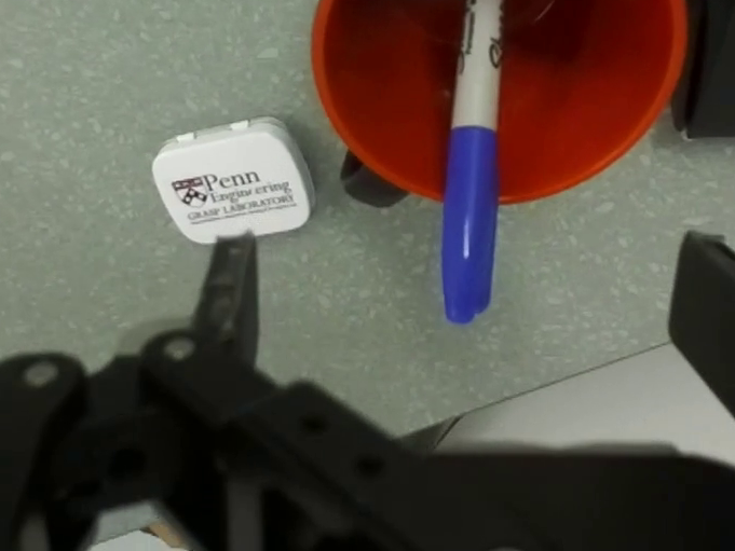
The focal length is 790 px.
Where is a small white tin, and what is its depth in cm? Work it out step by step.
Pixel: (235, 180)
Edges: (160, 195), (307, 168)
Apparent span = sqrt((307 - 160)**2 + (195 - 168)**2) = 149 px
True span ~ 6.2 cm
Depth = focal length * true span / apparent span = 790 * 6.2 / 149 = 32.9 cm
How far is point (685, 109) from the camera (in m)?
0.269
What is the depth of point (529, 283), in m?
0.347
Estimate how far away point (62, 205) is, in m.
0.353
